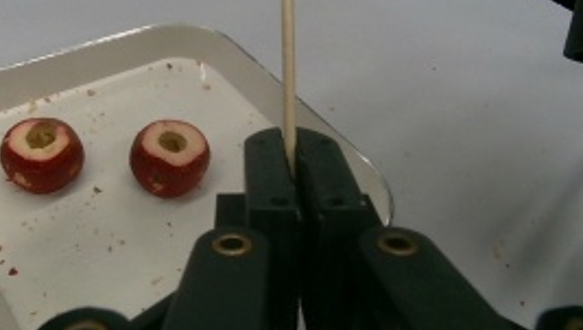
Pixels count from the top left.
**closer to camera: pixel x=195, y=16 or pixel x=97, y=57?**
Pixel x=97, y=57.

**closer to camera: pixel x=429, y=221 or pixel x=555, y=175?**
Pixel x=429, y=221.

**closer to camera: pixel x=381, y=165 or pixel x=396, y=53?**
Pixel x=381, y=165.

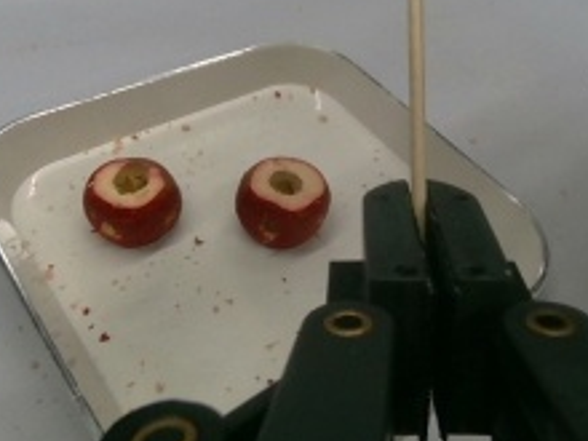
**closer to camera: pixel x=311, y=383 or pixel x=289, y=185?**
Pixel x=311, y=383.

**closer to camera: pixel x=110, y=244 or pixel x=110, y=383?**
Pixel x=110, y=383.

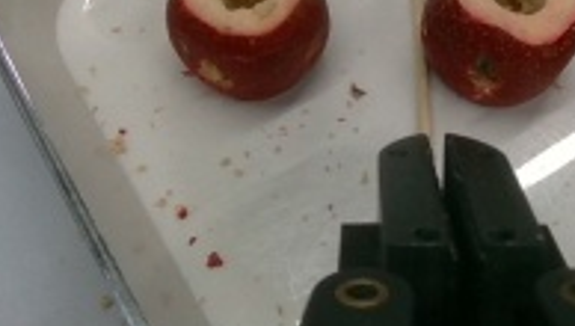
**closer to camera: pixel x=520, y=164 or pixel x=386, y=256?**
Pixel x=386, y=256.

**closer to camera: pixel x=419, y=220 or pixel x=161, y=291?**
Pixel x=419, y=220.

